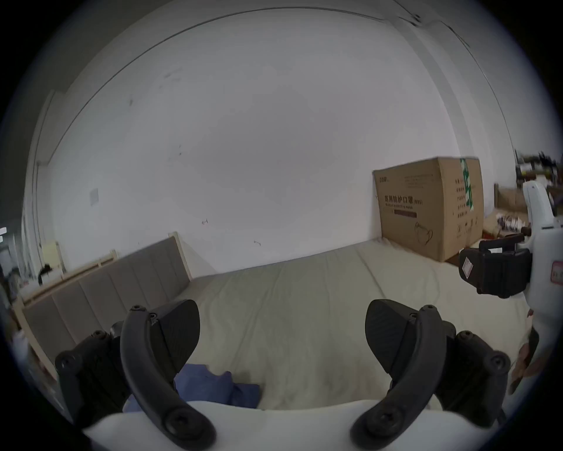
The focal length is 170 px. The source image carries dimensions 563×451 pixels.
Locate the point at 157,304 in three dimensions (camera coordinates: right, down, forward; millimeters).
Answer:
(-677, 425, 680)

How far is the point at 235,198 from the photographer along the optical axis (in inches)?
41.76

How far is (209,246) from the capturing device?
1111 millimetres

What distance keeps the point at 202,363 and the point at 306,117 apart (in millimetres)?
1378

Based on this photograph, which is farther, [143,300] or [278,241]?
[278,241]

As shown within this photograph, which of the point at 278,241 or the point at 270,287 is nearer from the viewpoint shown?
the point at 270,287

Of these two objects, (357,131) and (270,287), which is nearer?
(270,287)

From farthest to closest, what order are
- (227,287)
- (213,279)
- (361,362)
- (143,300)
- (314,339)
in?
1. (213,279)
2. (227,287)
3. (143,300)
4. (314,339)
5. (361,362)

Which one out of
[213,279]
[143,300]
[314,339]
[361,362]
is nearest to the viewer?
[361,362]

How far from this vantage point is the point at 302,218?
1.091 m

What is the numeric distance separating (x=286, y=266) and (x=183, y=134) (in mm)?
1200

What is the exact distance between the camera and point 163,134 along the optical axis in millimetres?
963

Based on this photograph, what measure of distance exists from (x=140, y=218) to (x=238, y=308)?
3.760 ft

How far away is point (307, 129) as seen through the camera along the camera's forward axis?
0.988 m

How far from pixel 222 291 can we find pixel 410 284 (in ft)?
3.025

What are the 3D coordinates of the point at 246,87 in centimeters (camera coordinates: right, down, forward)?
(-25.6, -99.6, 91.2)

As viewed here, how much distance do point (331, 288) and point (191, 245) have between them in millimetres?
988

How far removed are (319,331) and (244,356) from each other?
0.240m

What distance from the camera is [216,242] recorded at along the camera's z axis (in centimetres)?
110.7

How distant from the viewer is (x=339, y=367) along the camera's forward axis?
30.0cm

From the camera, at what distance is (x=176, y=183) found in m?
1.032

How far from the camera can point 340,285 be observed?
0.679 metres

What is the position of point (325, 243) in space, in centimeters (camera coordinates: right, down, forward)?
(30.0, 11.9, 112.2)
